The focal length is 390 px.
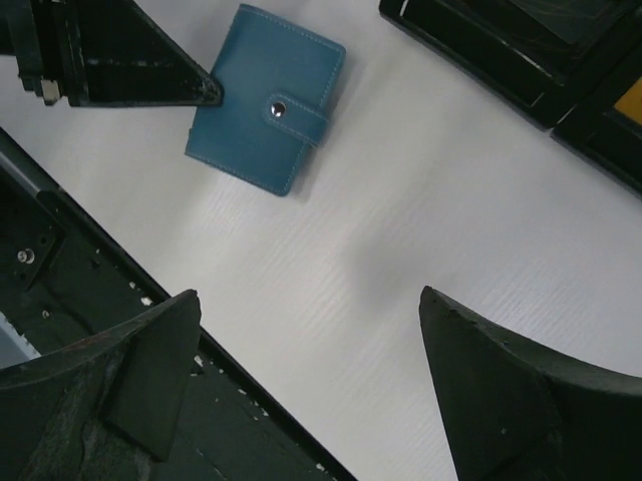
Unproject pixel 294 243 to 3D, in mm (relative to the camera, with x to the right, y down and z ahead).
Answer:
(-19, -1, 279)

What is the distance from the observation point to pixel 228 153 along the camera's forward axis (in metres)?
0.262

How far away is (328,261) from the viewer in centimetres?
27.3

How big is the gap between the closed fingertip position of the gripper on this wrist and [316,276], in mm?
127

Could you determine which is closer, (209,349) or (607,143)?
(607,143)

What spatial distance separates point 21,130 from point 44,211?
0.081 meters

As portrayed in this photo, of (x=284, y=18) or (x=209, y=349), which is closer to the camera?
(x=284, y=18)

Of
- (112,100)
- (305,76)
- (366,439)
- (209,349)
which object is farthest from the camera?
(209,349)

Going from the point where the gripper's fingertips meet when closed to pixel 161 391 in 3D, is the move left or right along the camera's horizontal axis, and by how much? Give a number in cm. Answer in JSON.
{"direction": "left", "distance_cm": 4.1}

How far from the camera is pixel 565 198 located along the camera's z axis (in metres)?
0.230

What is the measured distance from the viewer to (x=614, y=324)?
225 millimetres

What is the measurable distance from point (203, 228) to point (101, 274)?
0.105 meters

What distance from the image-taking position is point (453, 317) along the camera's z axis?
0.377 ft

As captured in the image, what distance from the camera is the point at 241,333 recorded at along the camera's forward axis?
295 mm

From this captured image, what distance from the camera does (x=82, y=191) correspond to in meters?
0.332

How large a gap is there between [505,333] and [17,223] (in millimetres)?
396

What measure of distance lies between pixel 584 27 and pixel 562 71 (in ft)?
0.177

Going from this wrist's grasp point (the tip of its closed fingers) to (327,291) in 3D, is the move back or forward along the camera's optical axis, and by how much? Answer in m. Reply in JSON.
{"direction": "forward", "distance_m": 0.125}

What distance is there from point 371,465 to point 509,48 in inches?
10.62

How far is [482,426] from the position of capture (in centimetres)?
9.5

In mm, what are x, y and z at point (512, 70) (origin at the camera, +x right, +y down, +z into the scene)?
(99, -90, 202)

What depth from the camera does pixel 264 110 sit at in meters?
0.253

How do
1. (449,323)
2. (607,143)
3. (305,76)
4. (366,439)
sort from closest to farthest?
(449,323)
(607,143)
(305,76)
(366,439)

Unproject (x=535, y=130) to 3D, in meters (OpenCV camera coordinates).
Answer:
(0.128, -0.068, 0.233)

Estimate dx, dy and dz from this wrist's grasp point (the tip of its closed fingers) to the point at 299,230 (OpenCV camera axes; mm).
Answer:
(-11, -29, 129)

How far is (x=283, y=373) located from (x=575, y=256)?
0.674ft
